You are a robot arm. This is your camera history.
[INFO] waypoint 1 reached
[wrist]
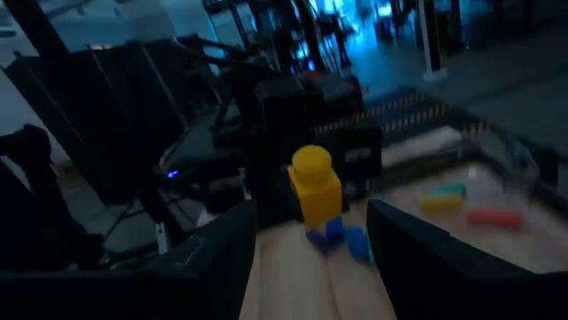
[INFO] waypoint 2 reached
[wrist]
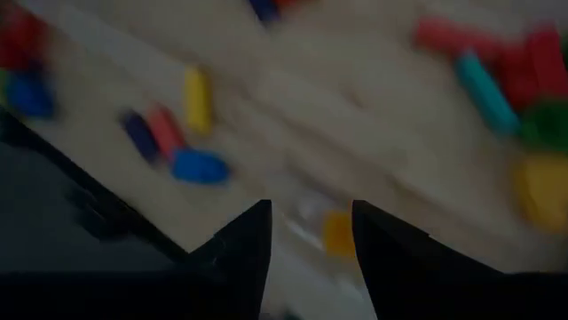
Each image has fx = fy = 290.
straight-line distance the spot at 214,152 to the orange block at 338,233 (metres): 0.18
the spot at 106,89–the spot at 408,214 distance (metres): 0.41
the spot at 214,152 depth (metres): 0.35
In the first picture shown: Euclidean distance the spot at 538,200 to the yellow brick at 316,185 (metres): 0.52
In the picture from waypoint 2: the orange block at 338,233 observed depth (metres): 0.27
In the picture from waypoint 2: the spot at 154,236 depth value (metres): 0.36
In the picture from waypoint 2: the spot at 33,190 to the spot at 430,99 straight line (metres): 0.54
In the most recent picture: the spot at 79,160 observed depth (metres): 0.40
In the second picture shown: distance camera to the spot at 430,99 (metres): 0.29
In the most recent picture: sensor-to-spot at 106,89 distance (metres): 0.39
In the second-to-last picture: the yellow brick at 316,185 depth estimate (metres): 0.21
